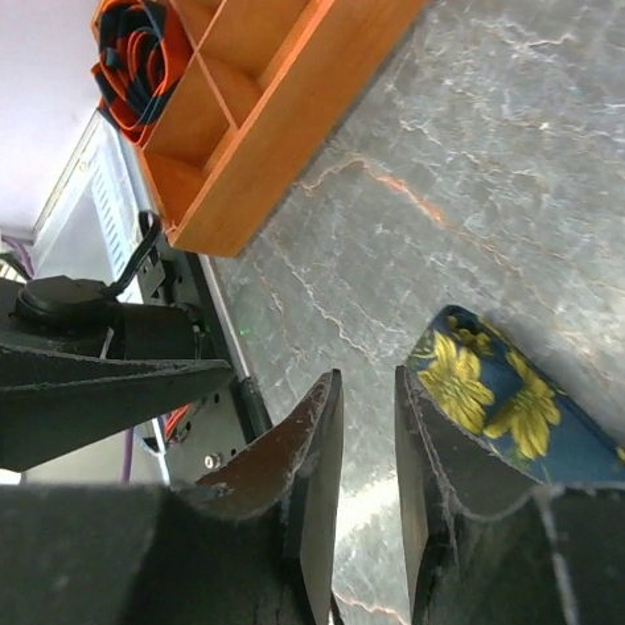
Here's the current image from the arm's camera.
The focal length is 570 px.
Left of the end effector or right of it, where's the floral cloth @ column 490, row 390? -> Right, judging by the image.
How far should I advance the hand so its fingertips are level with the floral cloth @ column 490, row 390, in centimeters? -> About 3.4 cm.
